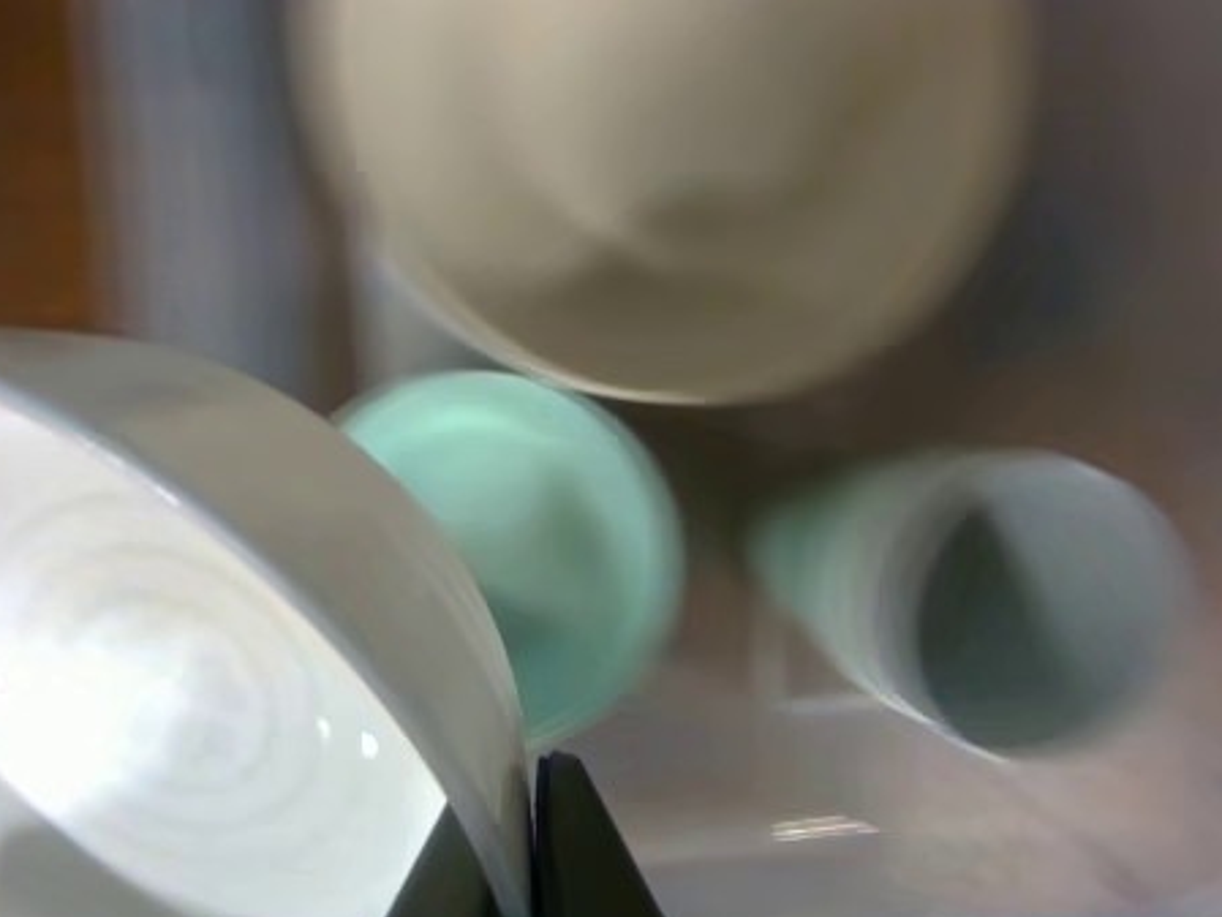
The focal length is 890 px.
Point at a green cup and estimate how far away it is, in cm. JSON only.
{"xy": [975, 572], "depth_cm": 27.7}
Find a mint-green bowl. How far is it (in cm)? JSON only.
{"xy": [521, 463], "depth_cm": 31.2}
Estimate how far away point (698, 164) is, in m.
0.305
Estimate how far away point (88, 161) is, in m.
0.304
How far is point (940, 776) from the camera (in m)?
0.362
